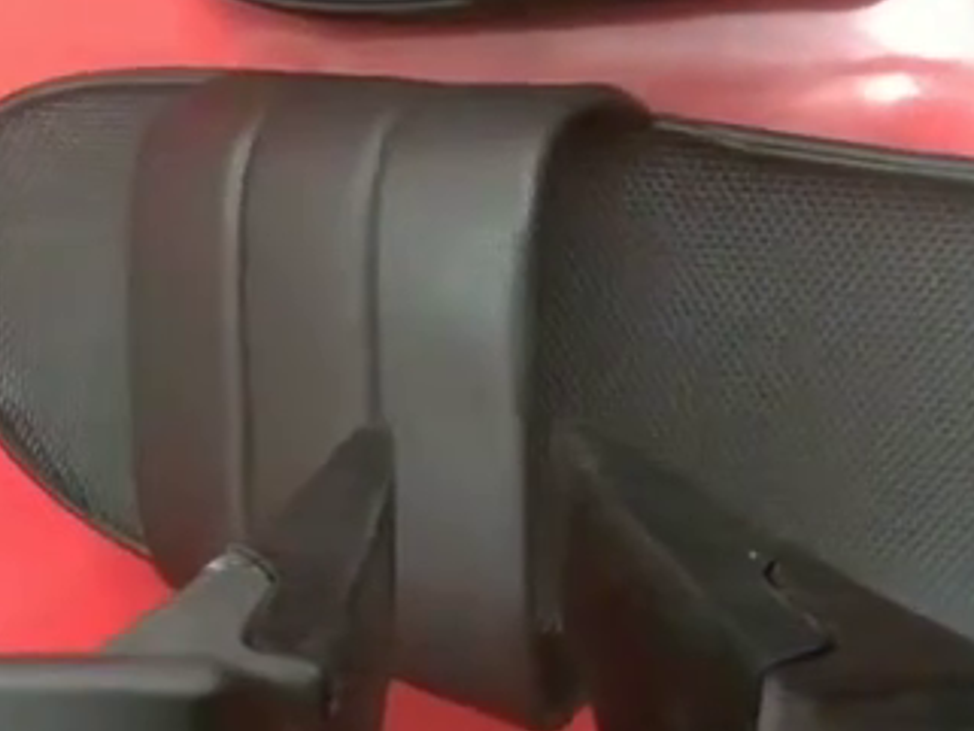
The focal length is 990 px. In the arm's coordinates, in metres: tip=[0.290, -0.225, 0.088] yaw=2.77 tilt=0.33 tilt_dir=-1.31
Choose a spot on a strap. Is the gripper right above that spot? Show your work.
Strap: pixel (471, 559)
Going straight down, the gripper lands at: (500, 398)
Offset right in the picture ≈ -0.004 m
Offset up in the picture ≈ -0.024 m
Picture right, in the arm's axes = (cos(yaw), sin(yaw)) = (cos(2.77), sin(2.77)) = (-0.932, 0.363)
Picture up, in the arm's axes = (-sin(yaw), cos(yaw)) = (-0.363, -0.932)
Move = offset right · picture right + offset up · picture up = -0.004 · (-0.932, 0.363) + (-0.024) · (-0.363, -0.932) = (0.012, 0.021) m
New position = tip + move = (0.290, -0.225) + (0.012, 0.021) = (0.302, -0.204) m
Distance to move = √(0.012² + 0.021²) = 0.024 m
Lined up (within 0.02 m)? 0.024 ≥ 0.02, so no
